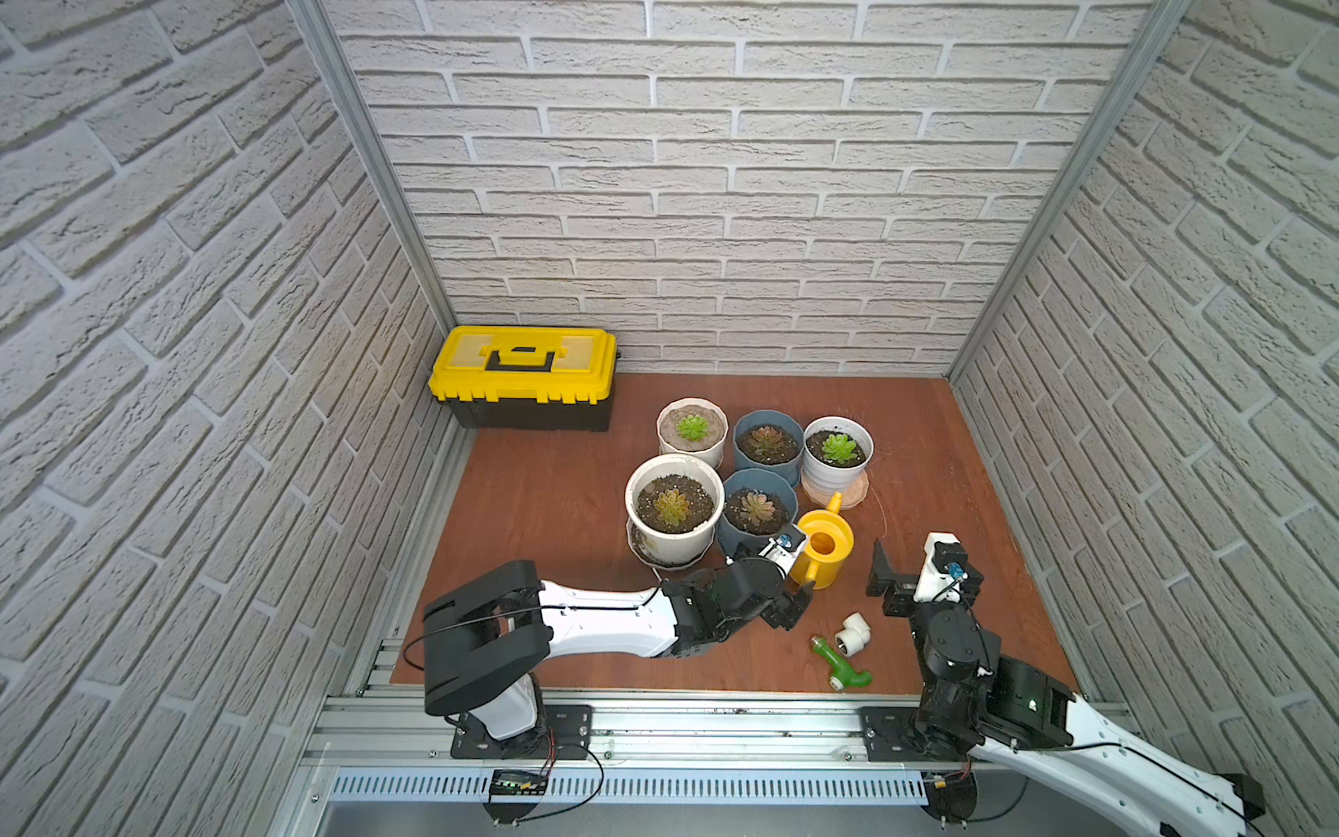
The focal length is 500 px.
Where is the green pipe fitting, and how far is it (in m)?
(843, 677), 0.786 m
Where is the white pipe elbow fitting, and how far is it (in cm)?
(856, 632), 82.7 cm
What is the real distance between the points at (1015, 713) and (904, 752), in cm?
26.8
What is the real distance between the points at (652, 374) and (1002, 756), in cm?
95.3
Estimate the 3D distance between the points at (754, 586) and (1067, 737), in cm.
35.4
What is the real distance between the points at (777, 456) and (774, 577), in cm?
37.9
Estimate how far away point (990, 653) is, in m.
0.524
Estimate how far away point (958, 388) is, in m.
1.264
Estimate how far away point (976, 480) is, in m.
1.053
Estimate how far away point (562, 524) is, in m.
0.976
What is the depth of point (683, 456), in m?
0.908
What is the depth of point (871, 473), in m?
1.062
